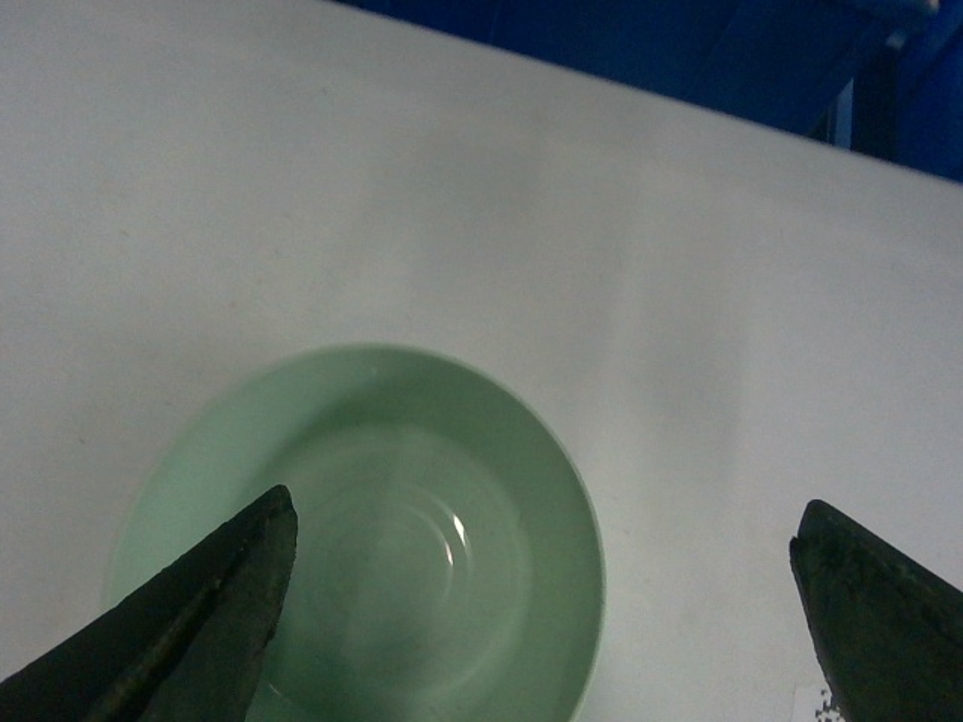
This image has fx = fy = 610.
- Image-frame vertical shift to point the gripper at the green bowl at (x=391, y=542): Down
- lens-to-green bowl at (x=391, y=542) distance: 189 mm
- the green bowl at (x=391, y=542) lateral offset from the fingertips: Left by 42 mm
